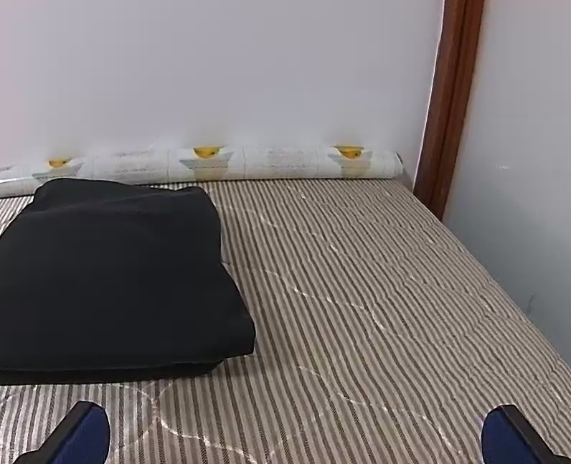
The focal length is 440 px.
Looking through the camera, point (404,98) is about 775 mm away.
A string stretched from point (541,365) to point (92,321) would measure 446 mm.
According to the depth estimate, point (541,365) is 405 mm from the camera.
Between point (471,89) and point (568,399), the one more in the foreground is point (568,399).
